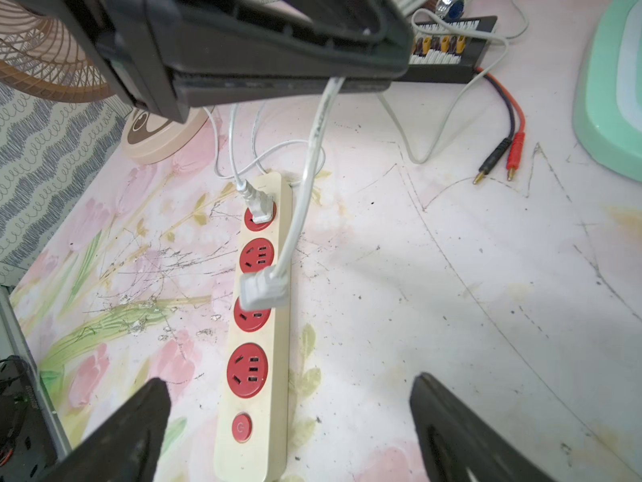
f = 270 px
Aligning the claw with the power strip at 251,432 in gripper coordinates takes 0.03 m left and 0.12 m down.
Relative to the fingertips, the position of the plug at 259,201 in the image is higher.
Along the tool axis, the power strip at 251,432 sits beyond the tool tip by 0.05 m.
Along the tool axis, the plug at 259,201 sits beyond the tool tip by 0.17 m.
